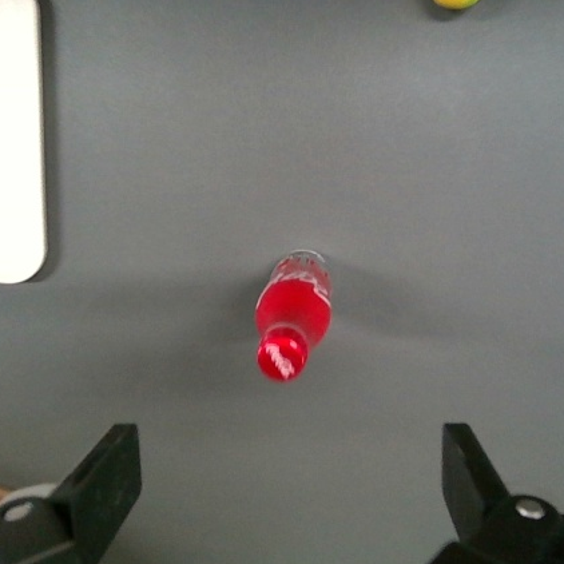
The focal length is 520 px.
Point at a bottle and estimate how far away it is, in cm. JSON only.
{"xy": [294, 309], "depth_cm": 30.6}
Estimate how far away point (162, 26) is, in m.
0.416
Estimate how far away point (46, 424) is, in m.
0.489
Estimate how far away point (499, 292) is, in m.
0.453
